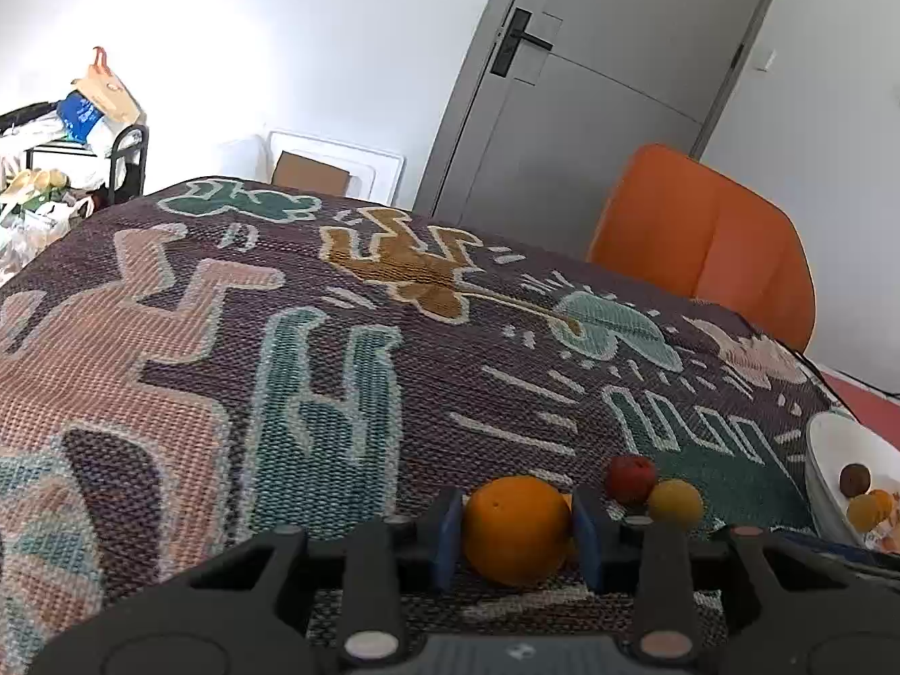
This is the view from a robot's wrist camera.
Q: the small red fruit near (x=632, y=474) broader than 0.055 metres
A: No
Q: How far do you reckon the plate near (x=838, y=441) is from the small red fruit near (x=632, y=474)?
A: ~0.21 metres
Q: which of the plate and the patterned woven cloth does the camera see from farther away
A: The plate
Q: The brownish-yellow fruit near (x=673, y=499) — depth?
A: ~0.21 metres
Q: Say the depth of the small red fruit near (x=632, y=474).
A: ~0.22 metres
